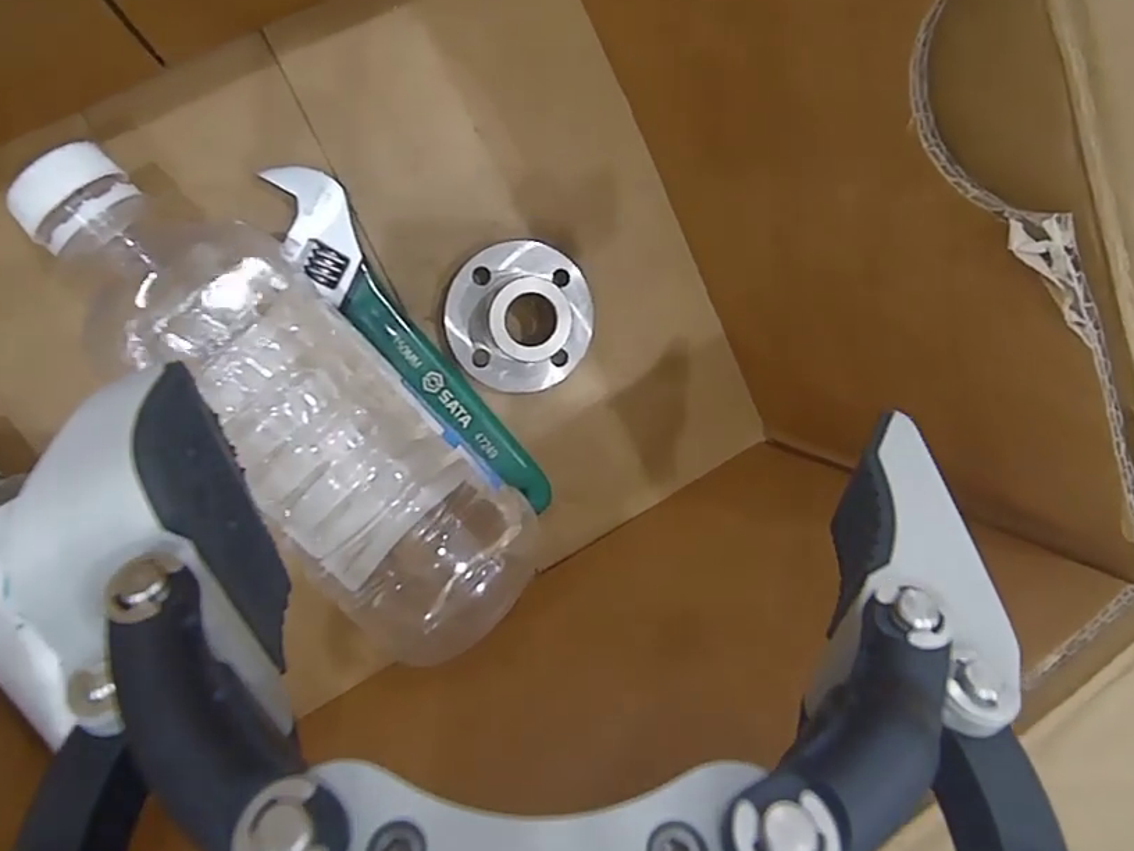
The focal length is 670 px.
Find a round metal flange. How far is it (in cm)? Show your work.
Position in the image: (521, 301)
Edges: (518, 239), (518, 391)
Size in pixels = 391 - 239 = 152 px
Actual size: about 5.6 cm
Depth = focal length * actual size / size in pixels = 670 * 5.6 / 152 = 24.7 cm
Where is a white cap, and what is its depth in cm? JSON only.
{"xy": [59, 173], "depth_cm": 17.8}
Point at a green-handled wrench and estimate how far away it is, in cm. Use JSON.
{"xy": [324, 239], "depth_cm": 22.7}
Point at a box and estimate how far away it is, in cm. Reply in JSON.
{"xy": [941, 35], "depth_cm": 13.4}
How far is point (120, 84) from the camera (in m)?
0.206
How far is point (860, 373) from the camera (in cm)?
21.3
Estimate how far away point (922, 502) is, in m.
0.100
